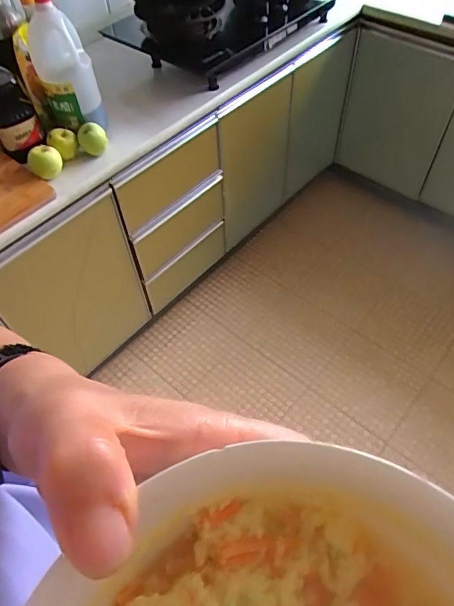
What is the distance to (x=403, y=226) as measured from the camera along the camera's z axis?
180.5cm

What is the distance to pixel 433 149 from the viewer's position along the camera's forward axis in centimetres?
164.7

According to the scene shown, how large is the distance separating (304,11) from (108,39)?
53.3cm

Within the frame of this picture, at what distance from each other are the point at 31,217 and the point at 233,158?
777mm

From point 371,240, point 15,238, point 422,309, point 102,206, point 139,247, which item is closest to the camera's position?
point 15,238

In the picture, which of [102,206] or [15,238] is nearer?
[15,238]

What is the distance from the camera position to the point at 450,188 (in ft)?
5.608

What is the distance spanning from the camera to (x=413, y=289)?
167.5 centimetres

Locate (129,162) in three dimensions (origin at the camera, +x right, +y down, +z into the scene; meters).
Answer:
(-0.233, -0.335, 1.030)

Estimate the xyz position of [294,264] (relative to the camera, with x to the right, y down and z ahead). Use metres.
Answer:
(0.281, -0.161, 1.787)

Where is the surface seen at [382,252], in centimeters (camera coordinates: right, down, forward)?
(63.3, -20.8, 175.9)

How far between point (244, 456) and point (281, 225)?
72.63 inches

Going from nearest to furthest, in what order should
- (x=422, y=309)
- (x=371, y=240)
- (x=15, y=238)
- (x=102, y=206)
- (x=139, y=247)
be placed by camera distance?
(x=15, y=238) → (x=102, y=206) → (x=139, y=247) → (x=422, y=309) → (x=371, y=240)

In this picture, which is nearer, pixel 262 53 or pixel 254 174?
pixel 262 53

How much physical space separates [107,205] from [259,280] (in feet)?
2.738

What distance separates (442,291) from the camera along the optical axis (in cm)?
166.1

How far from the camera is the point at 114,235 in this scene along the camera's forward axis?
120.8 centimetres

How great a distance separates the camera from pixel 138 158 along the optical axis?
1.041 m

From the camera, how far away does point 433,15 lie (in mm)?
1412

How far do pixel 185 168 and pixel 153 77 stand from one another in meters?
0.262

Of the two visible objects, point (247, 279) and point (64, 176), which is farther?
point (247, 279)

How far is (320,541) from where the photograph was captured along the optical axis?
5.39 inches

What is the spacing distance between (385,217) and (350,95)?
51.5 centimetres
